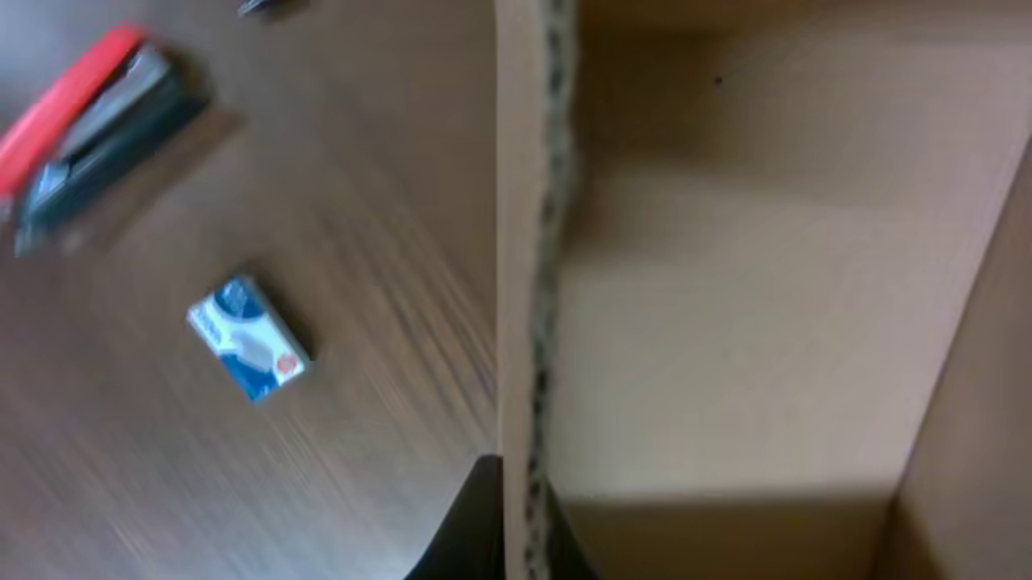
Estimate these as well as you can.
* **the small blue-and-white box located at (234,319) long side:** 0.052 m
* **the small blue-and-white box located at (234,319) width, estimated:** 0.032 m
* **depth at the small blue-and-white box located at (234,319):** 0.239 m
